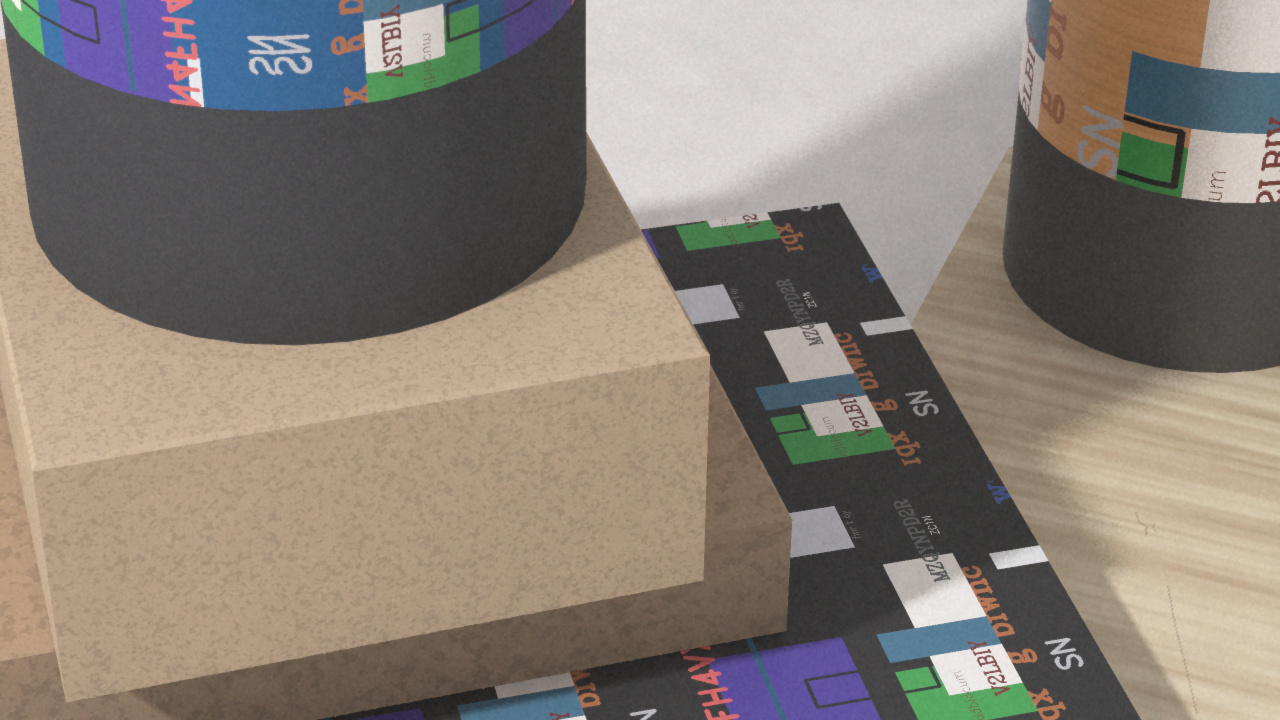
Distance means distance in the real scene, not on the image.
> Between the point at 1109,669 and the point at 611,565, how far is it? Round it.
0.09 m
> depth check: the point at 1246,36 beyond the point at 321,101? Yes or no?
yes
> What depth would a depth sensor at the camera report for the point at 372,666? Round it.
0.45 m
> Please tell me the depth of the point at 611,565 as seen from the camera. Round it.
0.44 m
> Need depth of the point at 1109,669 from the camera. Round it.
0.47 m
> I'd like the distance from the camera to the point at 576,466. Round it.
0.42 m
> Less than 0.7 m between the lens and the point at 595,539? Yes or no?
yes
